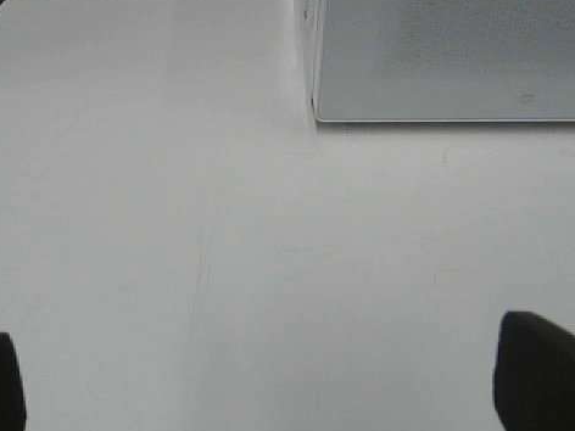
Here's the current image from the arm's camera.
Prompt: If I drew a straight line from point (222, 423) to the bench at pixel (119, 196), how long would it be (inches)? Digits only.
Response: 8.3

Prompt: am i right that the bench at pixel (119, 196) is further from camera than point (246, 331)
(yes/no)
Response: yes

Prompt: How far back from the lens is point (222, 423) (inches)? Digits only.
Response: 14.5

Prompt: Tell me the distance from the viewpoint to point (98, 386). Answer in inches. Digits only.
Response: 15.1

Prompt: Find the depth of point (336, 375). Answer in inches. Digits only.
Response: 15.4

Prompt: Which is farther away in this picture, point (522, 342) or point (261, 352)?
Response: point (261, 352)

Prompt: From point (261, 352), how far is point (98, 386) (inches)? Digits only.
Response: 4.2

Prompt: Point (277, 211) — depth (inches)? Digits only.
Response: 18.9

